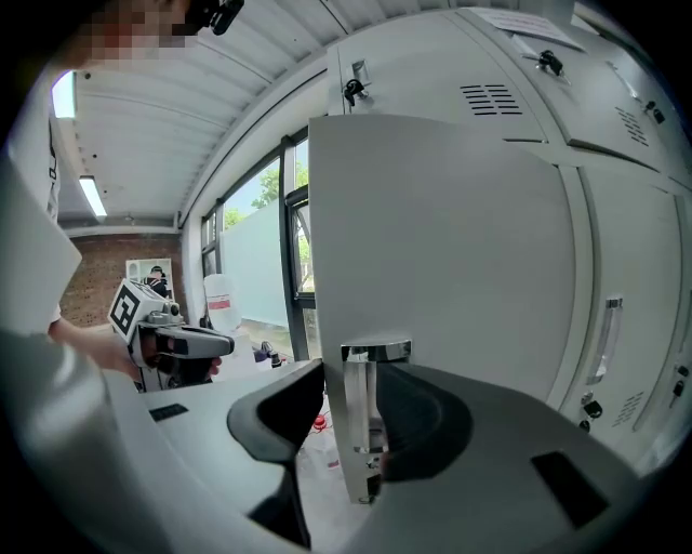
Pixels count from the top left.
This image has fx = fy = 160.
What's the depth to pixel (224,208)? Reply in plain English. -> Looking through the camera, pixel (224,208) is about 7.1 feet away.
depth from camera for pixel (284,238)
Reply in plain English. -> The estimated depth of pixel (284,238) from the camera is 4.2 feet.
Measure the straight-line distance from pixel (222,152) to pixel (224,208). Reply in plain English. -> Taking depth into account, pixel (222,152) and pixel (224,208) are 3.5 feet apart.
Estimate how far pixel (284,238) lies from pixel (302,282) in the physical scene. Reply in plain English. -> Taking depth into account, pixel (302,282) and pixel (284,238) are 1.3 feet apart.
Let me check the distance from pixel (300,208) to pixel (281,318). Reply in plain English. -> The estimated distance from pixel (281,318) to pixel (300,208) is 3.6 feet.
